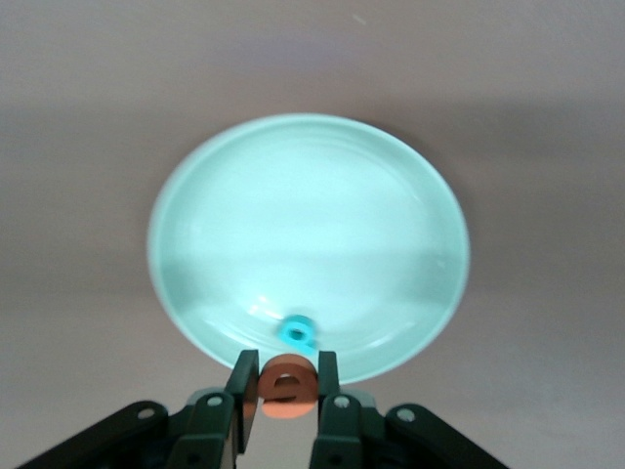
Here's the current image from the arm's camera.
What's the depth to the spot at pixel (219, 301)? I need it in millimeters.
273 mm
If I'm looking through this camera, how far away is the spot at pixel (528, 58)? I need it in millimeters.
201 mm
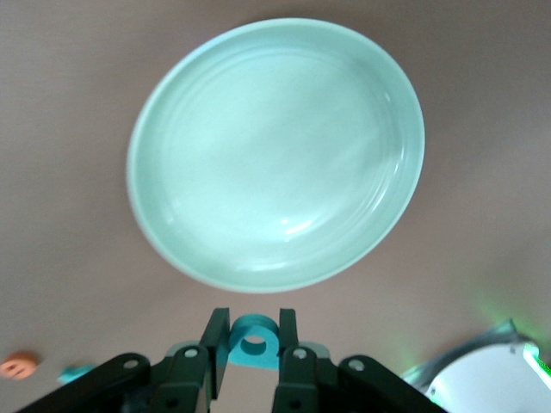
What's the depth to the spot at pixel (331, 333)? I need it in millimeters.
373 mm
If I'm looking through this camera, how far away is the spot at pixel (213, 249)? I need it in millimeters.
261 mm
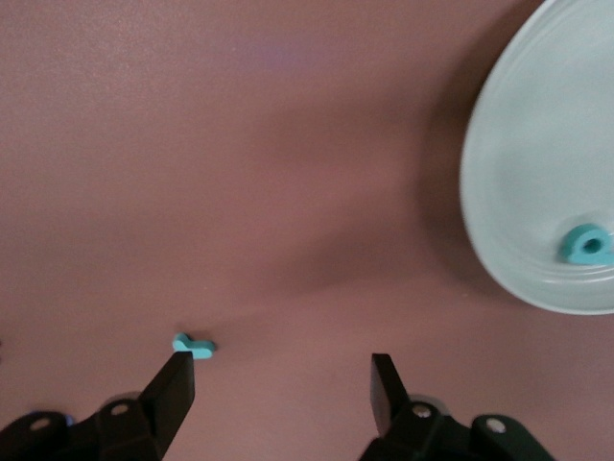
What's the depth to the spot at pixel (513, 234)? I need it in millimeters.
225 mm
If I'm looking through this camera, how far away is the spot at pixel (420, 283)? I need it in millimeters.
245 mm
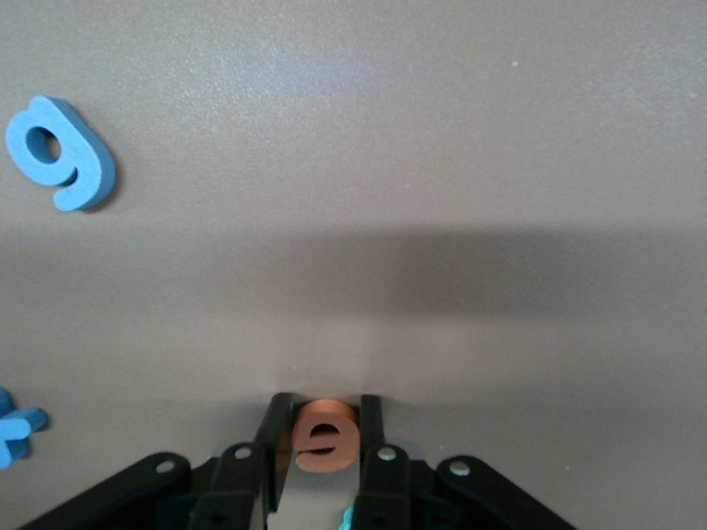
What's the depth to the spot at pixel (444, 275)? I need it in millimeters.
146 mm
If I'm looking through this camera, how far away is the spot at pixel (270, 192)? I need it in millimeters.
142 mm
